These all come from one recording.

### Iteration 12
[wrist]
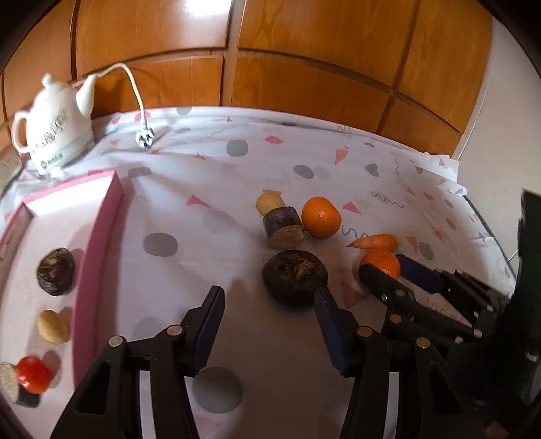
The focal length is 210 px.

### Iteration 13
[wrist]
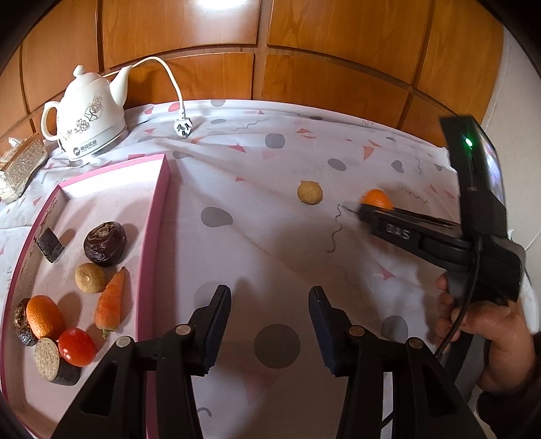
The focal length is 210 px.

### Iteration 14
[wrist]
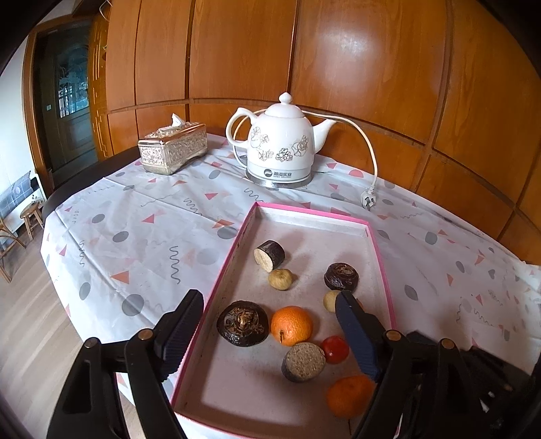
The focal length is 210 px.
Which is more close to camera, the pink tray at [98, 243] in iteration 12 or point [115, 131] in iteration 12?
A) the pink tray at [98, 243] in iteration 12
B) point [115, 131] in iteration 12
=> A
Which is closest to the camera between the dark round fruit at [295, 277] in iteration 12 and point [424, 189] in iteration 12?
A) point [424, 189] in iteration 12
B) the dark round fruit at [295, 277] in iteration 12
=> B
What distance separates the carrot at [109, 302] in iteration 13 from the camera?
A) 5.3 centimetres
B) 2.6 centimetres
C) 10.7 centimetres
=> C
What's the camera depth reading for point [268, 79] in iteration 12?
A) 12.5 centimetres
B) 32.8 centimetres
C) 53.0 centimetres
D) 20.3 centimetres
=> B
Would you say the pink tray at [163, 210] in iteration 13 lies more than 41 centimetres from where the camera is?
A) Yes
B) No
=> B
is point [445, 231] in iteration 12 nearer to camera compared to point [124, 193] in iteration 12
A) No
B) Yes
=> A
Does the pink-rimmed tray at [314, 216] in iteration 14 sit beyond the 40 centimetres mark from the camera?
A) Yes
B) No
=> B
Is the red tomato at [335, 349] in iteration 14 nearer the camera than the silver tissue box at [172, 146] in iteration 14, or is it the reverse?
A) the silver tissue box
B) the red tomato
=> B
